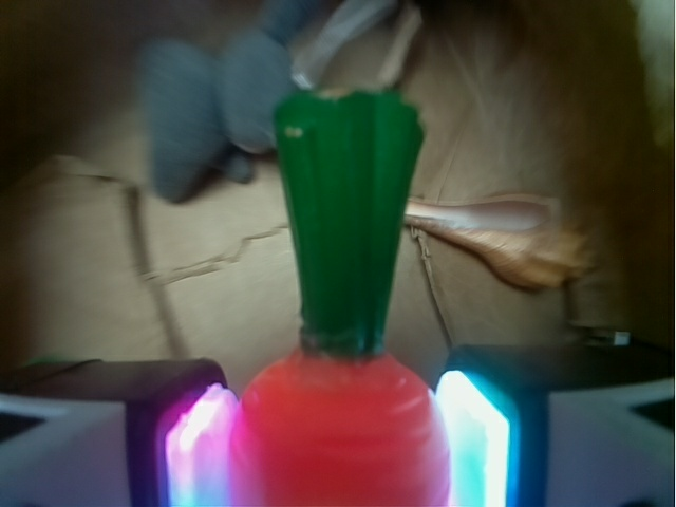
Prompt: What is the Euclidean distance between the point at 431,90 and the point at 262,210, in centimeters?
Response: Roughly 8.5 centimeters in a straight line.

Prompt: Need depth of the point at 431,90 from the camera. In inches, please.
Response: Maybe 5.5 inches.

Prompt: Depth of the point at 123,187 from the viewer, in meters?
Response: Somewhere near 0.138 meters.

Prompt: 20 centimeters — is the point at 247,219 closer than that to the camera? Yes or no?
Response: Yes.

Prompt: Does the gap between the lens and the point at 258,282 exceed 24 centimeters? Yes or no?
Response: No.

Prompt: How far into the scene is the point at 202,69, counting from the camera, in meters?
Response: Approximately 0.137 meters.

